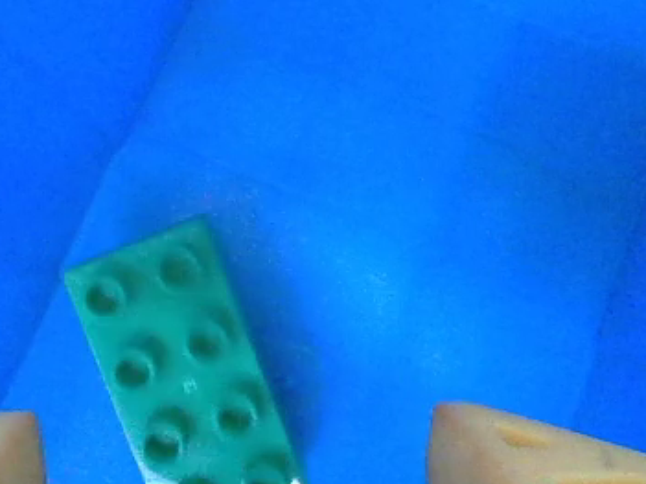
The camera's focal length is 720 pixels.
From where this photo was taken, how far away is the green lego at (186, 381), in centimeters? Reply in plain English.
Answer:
The green lego at (186, 381) lies at roughly 16.0 cm from the camera.
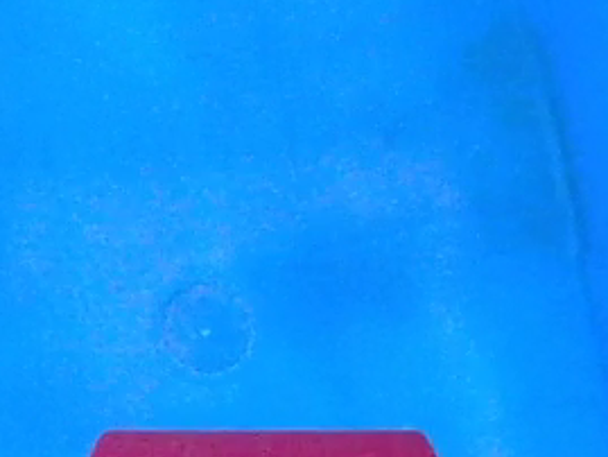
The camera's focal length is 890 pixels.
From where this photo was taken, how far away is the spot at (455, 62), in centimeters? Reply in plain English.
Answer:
The spot at (455, 62) lies at roughly 15.3 cm from the camera.
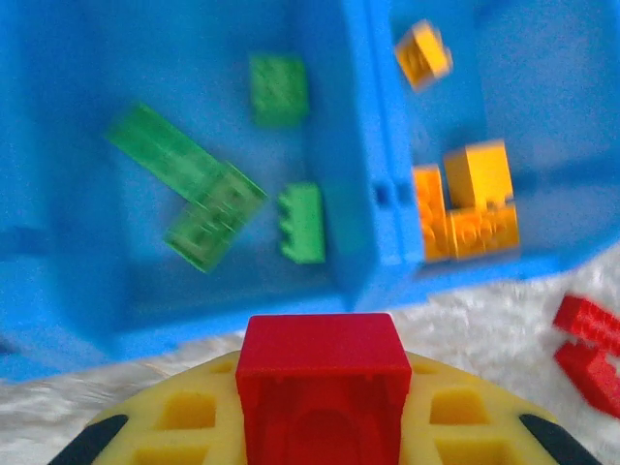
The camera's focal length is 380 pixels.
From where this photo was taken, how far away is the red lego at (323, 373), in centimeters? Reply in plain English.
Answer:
The red lego at (323, 373) lies at roughly 6.2 cm from the camera.
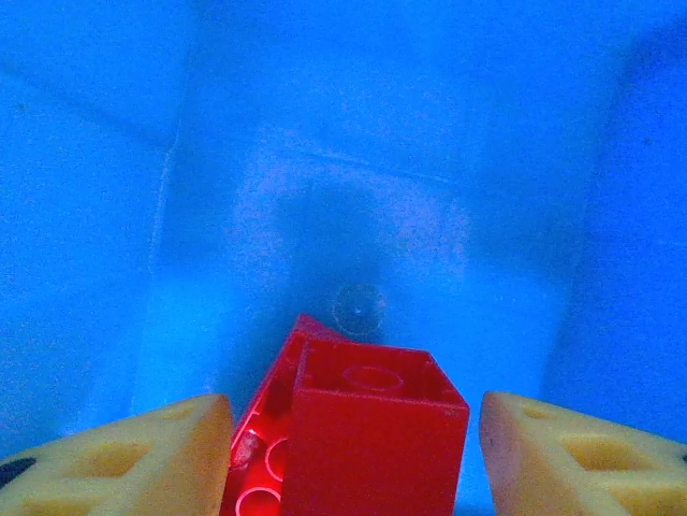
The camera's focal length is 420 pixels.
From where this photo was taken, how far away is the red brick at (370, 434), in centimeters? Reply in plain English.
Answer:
The red brick at (370, 434) lies at roughly 7.4 cm from the camera.
